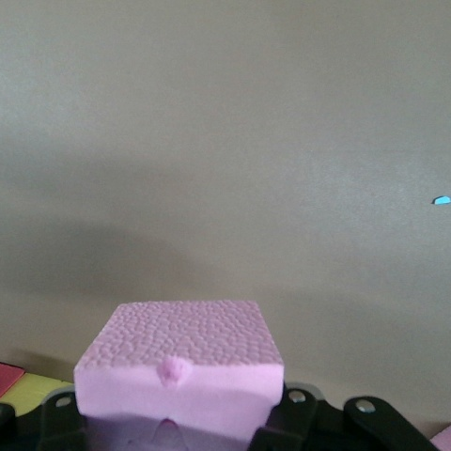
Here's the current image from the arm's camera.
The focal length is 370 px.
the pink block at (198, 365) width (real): 0.06 meters
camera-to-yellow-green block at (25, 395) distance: 0.32 meters
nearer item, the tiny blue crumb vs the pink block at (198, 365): The pink block
